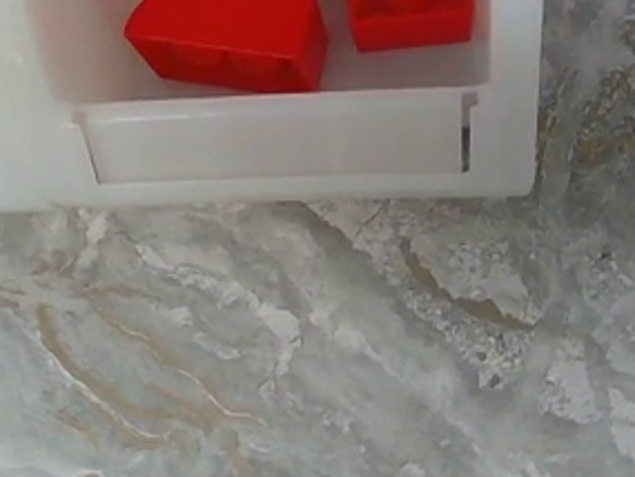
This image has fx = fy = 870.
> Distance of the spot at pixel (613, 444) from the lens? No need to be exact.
approx. 22 centimetres
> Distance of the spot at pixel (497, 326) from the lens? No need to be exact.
approx. 23 centimetres
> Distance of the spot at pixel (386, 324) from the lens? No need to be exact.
approx. 23 centimetres
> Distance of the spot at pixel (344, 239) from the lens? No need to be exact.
approx. 24 centimetres
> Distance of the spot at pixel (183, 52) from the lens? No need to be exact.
approx. 22 centimetres
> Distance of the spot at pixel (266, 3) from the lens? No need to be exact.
approx. 22 centimetres
